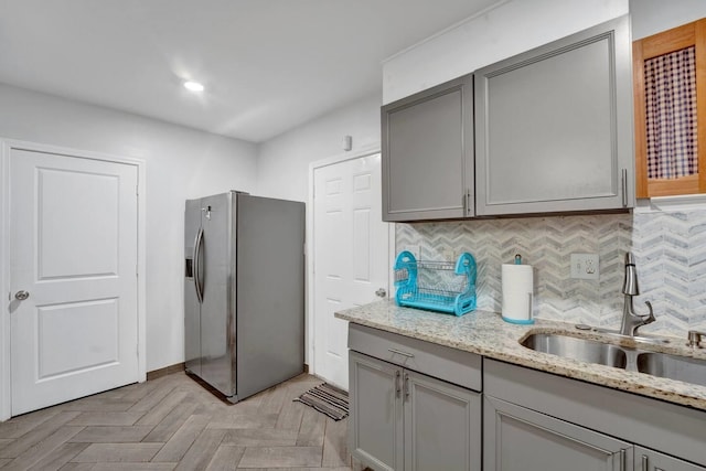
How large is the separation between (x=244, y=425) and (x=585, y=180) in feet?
8.53

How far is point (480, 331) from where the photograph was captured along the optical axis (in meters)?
1.48

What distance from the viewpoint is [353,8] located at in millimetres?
1635

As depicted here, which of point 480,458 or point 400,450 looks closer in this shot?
point 480,458

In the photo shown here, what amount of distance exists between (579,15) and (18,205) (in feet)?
12.3

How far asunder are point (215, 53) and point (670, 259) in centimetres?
265

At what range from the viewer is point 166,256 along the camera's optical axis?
10.4 feet

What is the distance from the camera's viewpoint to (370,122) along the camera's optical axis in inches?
103

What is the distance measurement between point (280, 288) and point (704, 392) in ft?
8.80

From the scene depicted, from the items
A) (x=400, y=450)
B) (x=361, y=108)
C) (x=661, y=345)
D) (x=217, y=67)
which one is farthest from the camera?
(x=361, y=108)

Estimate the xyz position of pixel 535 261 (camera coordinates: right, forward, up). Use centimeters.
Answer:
(98, 170, -14)

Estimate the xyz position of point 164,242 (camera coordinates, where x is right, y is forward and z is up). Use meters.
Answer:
(-1.87, 3.16, -0.07)

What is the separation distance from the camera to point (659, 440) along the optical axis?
3.04 feet

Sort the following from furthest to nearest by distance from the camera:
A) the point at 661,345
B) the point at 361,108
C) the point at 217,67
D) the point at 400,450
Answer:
the point at 361,108, the point at 217,67, the point at 400,450, the point at 661,345

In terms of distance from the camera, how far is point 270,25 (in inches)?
69.7

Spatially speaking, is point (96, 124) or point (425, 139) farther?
point (96, 124)

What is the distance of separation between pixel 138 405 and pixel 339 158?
2649 mm

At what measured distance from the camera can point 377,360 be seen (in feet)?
5.50

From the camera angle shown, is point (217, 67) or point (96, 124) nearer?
point (217, 67)

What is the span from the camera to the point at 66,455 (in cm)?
200

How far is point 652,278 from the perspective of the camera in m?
1.39

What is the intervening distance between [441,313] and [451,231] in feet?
1.79

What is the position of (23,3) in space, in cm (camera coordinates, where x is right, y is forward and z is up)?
(-163, 158, 115)
